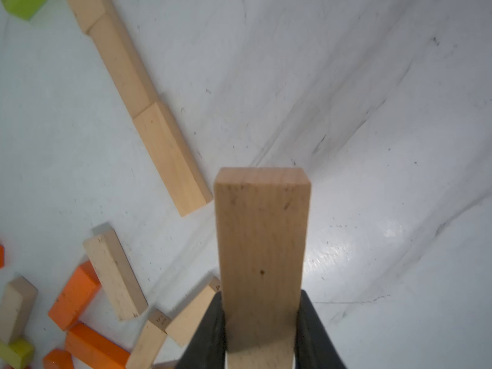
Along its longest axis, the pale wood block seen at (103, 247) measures 3.4 inches.
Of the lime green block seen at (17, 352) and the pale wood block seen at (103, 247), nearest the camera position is the pale wood block.
